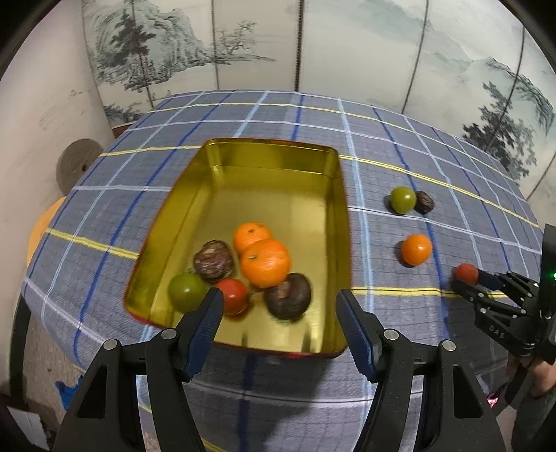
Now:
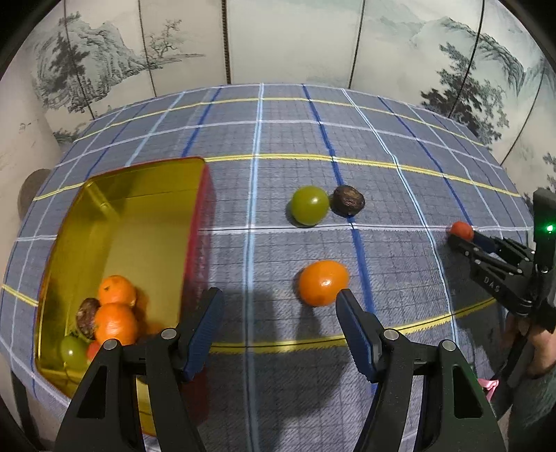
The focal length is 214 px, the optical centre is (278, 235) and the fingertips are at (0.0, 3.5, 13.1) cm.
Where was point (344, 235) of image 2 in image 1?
[422, 224]
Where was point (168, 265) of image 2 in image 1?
[289, 226]
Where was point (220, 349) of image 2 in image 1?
[352, 291]
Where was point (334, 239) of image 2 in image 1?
[417, 226]
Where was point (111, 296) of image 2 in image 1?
[256, 237]
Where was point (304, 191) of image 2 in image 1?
[401, 188]
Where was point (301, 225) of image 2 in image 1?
[395, 213]
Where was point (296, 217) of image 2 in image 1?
[393, 206]
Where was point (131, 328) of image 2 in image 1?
[288, 262]
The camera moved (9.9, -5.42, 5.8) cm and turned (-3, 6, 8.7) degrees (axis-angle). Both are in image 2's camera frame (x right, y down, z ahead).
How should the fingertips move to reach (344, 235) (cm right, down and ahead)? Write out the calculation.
Match in image 1: (422, 224)
Lens distortion: too large to triangulate
Depth ≈ 20.2 cm
Right of the camera ≈ 6.5 cm
Down from the camera ≈ 0.0 cm
Offset = (right, down, depth) - fingertips = (6.5, 0.0, 20.2) - (0.0, 3.5, 13.1) = (6.5, -3.5, 7.1) cm
Would the fingertips close on that exact spot? no
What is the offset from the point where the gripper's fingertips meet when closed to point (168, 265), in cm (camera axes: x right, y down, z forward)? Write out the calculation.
Match in image 1: (289, 226)
Lens distortion: too large to triangulate
Depth ≈ 18.0 cm
Right of the camera ≈ -10.4 cm
Down from the camera ≈ 2.9 cm
Offset = (right, down, depth) - fingertips = (-10.4, 2.9, 18.0) - (0.0, 3.5, 13.1) = (-10.4, -0.6, 4.9) cm
Would the fingertips close on that exact spot? no
